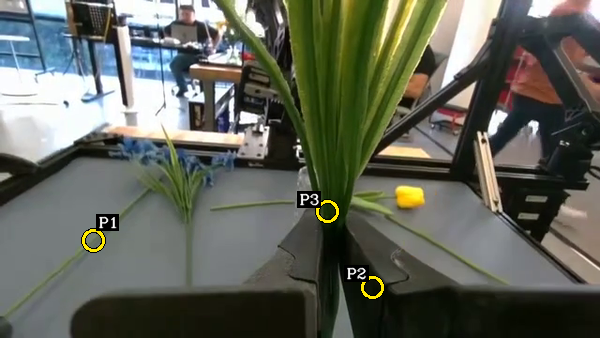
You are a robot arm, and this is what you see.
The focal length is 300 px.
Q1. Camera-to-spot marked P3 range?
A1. 3.8 inches

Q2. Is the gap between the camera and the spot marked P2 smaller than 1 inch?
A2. nope

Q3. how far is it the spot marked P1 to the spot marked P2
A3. 15.4 inches

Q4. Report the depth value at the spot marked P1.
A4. 13.8 inches

